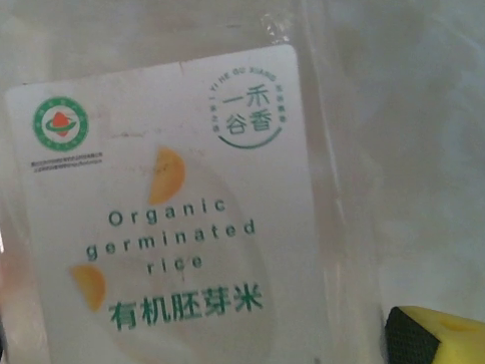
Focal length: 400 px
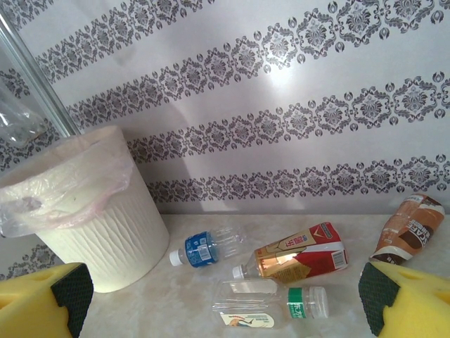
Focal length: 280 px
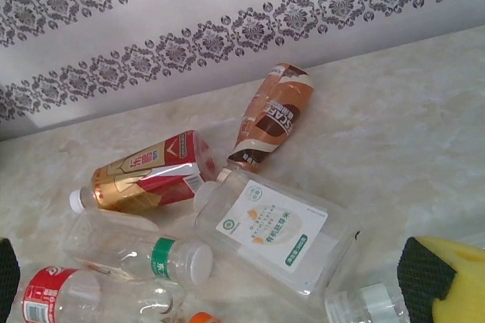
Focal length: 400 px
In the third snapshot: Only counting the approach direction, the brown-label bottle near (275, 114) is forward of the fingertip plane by 33.0cm.
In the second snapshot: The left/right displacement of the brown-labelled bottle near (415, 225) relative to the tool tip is 27.9cm right.
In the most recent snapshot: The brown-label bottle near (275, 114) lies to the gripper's right.
